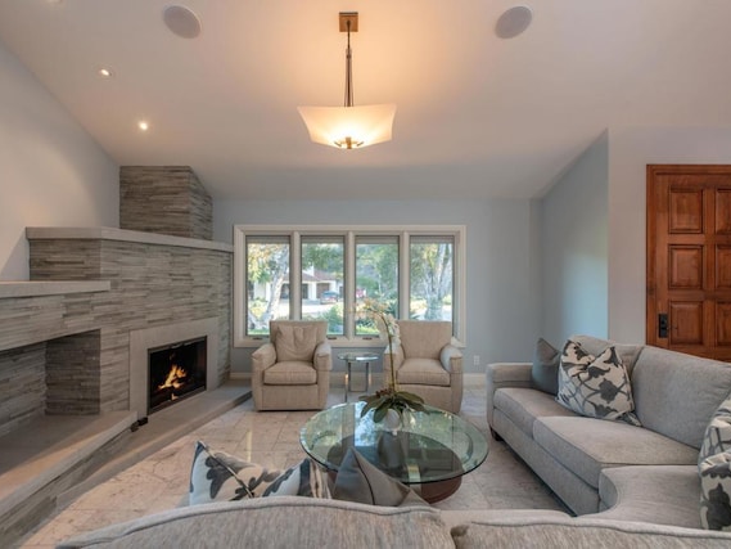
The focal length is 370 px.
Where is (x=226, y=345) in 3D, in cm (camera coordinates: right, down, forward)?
(-173, 88, 452)

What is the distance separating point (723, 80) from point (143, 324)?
5.31 meters

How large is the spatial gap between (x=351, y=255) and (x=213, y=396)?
7.53 feet

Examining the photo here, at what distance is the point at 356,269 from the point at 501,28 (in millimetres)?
2960

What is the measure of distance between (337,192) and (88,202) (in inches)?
102

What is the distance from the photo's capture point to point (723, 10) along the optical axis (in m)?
2.65

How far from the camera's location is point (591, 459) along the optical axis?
193 cm

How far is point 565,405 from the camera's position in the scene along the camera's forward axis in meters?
2.61

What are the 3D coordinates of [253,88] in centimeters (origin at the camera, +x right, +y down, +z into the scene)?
(-94, -156, 304)

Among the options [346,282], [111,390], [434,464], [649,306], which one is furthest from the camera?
[346,282]

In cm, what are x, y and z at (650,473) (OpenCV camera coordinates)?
(131, 92, 176)

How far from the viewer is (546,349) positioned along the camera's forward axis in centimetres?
302

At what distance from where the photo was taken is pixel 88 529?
6.58ft

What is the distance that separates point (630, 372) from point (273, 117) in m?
3.43

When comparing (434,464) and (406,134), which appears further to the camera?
(406,134)

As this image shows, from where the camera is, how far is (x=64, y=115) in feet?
10.4

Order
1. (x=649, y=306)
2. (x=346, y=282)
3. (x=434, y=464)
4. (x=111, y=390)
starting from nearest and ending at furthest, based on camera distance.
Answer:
(x=434, y=464), (x=111, y=390), (x=649, y=306), (x=346, y=282)

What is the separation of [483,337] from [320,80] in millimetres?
3514

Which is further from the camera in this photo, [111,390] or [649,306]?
[649,306]

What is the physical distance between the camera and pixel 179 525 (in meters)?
0.68

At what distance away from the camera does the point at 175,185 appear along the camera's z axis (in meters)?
4.00

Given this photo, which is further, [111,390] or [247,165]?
[247,165]

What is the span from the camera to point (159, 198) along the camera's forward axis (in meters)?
3.98
